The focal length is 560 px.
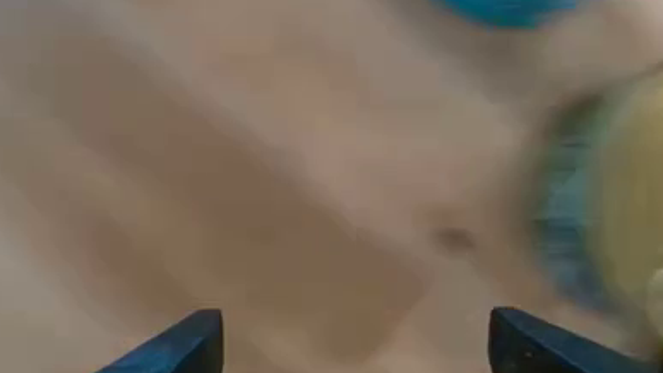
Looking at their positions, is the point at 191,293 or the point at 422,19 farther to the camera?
the point at 422,19

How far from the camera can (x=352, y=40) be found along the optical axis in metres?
0.18

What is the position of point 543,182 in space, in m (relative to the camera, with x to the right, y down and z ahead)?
(0.070, -0.001, 0.188)

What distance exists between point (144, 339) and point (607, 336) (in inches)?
6.10

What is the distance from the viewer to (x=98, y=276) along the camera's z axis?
0.15 m

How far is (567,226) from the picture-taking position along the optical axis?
0.17m

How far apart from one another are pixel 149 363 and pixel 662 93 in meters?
0.16

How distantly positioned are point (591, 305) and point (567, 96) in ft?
0.23

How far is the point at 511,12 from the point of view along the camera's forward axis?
0.18 m

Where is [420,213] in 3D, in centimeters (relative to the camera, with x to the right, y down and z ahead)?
(2.8, 0.9, 17.9)

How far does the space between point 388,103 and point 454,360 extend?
8.6cm

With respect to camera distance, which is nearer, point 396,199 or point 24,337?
point 24,337

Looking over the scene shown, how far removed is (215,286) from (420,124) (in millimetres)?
82

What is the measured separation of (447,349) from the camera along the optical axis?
0.585ft

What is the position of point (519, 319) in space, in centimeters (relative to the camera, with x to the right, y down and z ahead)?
(3.3, 2.4, 9.8)

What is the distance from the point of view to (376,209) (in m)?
0.18

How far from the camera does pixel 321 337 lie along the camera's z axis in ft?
0.55

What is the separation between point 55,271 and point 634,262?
165 millimetres

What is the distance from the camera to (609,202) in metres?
0.16

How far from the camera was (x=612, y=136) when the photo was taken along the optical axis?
0.16 m

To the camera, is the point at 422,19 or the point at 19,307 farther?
the point at 422,19
